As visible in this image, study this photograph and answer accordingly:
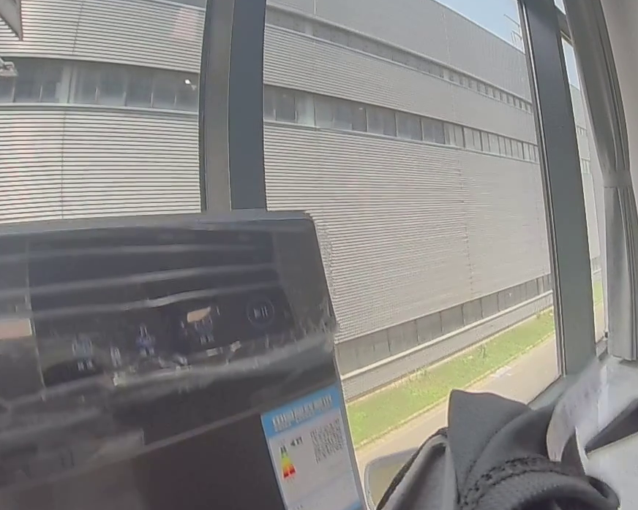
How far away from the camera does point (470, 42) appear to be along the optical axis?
1.258 m

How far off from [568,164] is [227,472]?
1.808m

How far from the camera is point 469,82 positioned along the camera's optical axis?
1.232m

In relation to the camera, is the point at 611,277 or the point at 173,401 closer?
the point at 173,401

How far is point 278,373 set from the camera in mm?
262

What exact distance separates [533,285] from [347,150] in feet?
3.217

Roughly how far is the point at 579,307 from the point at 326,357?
1665 mm

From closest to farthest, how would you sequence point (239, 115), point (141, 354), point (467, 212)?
1. point (141, 354)
2. point (239, 115)
3. point (467, 212)

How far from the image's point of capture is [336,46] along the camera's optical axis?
0.919 m

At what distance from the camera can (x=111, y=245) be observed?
0.724 feet

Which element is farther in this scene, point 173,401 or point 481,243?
point 481,243

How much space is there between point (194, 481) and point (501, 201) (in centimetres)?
133.9

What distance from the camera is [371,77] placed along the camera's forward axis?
0.976 meters

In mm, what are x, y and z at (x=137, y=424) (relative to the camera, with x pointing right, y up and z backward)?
(-107, -93, -211)

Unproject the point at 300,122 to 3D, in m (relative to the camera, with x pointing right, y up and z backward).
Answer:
(-0.052, 0.294, -0.854)

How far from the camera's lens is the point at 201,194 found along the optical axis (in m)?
0.758

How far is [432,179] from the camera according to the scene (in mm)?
1083

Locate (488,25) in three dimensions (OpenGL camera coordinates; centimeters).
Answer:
(64.6, 98.1, -132.7)

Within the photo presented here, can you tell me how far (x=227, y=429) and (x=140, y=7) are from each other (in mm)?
868

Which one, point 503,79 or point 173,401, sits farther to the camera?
point 503,79

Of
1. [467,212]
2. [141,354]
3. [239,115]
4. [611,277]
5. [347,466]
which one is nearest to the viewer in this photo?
[141,354]

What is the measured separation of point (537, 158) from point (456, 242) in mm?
765

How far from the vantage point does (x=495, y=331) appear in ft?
3.905
